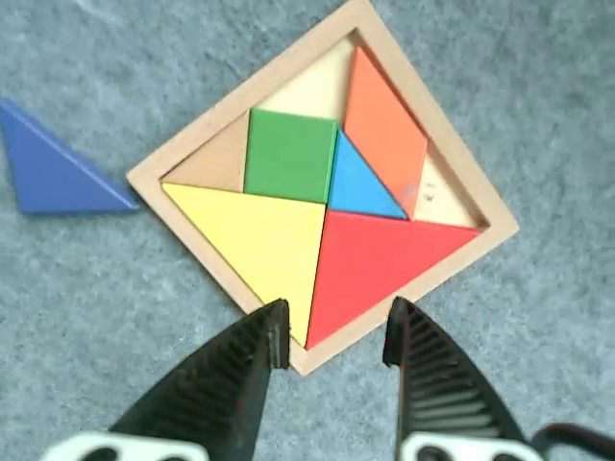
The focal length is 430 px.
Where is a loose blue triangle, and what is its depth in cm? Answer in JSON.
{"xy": [53, 168], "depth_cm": 17.5}
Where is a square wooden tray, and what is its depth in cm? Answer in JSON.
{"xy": [144, 179], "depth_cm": 17.7}
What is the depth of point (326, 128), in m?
0.174
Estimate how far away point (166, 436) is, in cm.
7.7
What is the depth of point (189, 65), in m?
0.176
